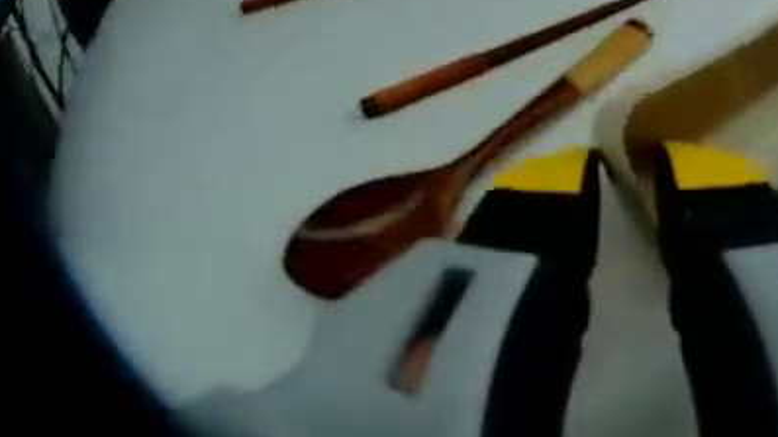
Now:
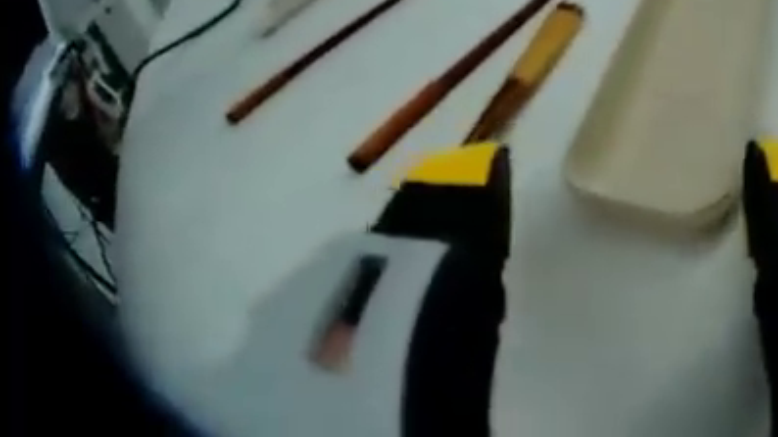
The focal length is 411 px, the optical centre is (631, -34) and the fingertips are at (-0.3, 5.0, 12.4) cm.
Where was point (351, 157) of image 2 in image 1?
[365, 101]
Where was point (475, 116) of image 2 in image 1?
[516, 107]
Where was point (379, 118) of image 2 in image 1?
[407, 72]
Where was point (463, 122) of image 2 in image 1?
[502, 109]
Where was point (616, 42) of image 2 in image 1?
[681, 77]
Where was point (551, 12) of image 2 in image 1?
[620, 26]
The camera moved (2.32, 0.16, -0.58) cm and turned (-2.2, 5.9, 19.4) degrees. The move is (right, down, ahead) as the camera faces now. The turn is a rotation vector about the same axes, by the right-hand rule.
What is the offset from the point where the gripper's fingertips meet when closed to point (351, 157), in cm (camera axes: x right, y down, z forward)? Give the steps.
Match in image 1: (365, 101)
Lens distortion: too large to triangulate
Depth by eye: about 13.2 cm
Right of the camera: about -12.0 cm
Down from the camera: about 8.2 cm
From the fingertips = (right, down, depth) - fingertips = (-12.0, 8.2, 13.2) - (-0.3, 5.0, 12.4) = (-11.7, 3.2, 0.8) cm
Between the fingers? no
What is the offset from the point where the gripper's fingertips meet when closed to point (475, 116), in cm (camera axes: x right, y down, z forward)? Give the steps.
Match in image 1: (516, 107)
Lens distortion: too large to triangulate
Depth by eye: about 15.7 cm
Right of the camera: about -6.6 cm
Down from the camera: about 6.4 cm
From the fingertips = (right, down, depth) - fingertips = (-6.6, 6.4, 15.7) - (-0.3, 5.0, 12.4) = (-6.3, 1.4, 3.3) cm
Between the fingers? no
